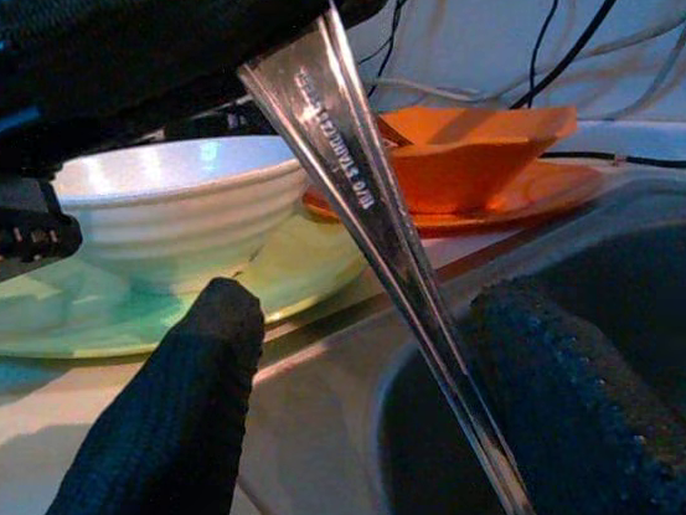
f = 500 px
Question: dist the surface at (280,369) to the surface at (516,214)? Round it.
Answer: 20 centimetres

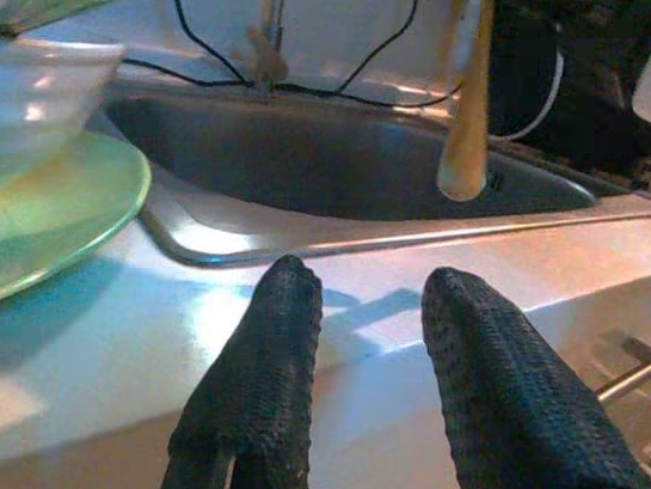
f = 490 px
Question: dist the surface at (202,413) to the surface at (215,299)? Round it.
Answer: 12 centimetres

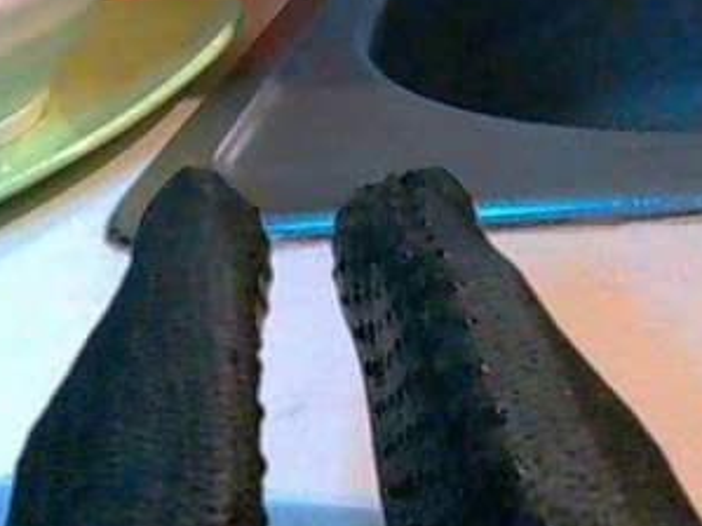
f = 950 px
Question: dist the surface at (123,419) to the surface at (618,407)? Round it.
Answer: 4 centimetres

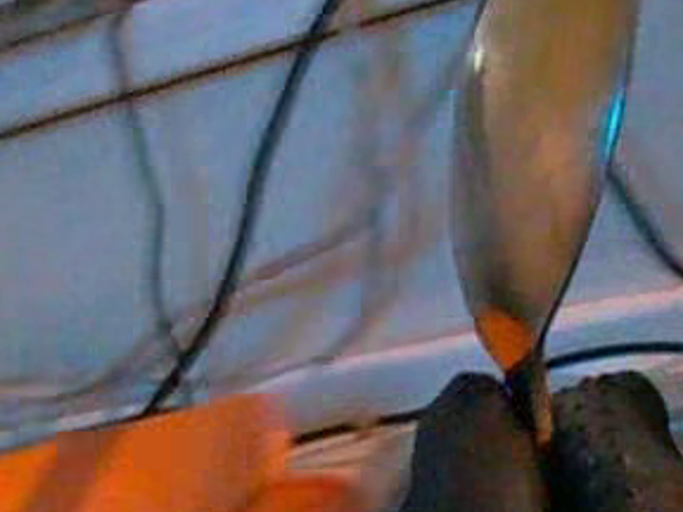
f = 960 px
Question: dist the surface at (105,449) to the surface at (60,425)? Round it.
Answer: 15 centimetres

